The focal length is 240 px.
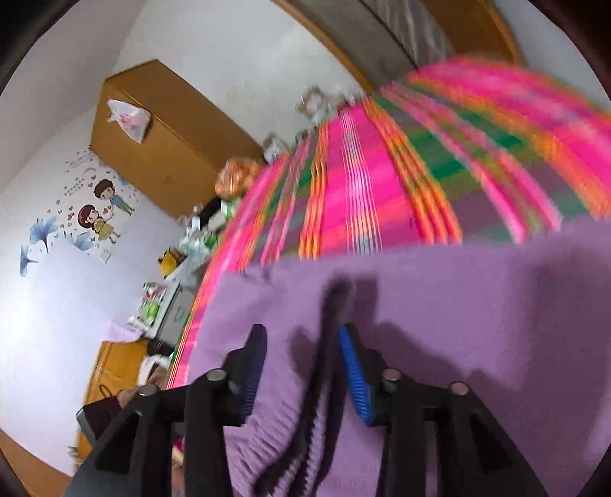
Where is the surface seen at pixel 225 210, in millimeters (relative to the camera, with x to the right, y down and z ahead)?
(-406, -306, 1153)

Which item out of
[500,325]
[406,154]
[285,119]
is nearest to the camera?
[500,325]

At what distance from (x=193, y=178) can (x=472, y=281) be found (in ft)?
5.681

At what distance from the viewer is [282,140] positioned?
5.600 feet

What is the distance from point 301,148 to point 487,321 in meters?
0.578

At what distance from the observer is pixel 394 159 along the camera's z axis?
0.785 ft

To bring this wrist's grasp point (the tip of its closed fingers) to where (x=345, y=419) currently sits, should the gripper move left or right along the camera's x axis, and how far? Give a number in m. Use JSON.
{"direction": "right", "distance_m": 0.022}

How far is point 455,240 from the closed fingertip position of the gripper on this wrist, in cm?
11.7

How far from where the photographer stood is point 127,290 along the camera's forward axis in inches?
56.07

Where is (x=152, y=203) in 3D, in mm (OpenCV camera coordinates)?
(-1367, -589, 1744)

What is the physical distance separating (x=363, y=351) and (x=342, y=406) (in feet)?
0.173

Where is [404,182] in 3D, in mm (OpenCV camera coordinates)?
(100, -85, 204)

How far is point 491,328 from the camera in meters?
0.086

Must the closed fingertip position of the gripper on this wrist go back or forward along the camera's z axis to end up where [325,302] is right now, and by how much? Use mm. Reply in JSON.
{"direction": "forward", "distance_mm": 29}

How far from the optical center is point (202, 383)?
0.067 m

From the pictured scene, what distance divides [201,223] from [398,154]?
1.235 meters

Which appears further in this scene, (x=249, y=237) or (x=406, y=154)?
(x=249, y=237)

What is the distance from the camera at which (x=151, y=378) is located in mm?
1004

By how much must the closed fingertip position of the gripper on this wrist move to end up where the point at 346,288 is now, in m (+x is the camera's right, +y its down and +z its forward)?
(0.028, -0.023, 0.027)

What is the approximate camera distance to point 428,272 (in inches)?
4.74

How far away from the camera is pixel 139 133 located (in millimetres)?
1074

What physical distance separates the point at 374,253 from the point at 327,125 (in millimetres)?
517

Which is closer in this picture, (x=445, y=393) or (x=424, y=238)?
(x=445, y=393)

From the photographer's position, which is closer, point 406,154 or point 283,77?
point 406,154

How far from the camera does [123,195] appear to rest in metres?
1.528

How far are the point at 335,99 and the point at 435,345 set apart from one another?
1540 mm

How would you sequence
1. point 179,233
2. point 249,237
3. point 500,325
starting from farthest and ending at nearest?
point 179,233 > point 249,237 > point 500,325
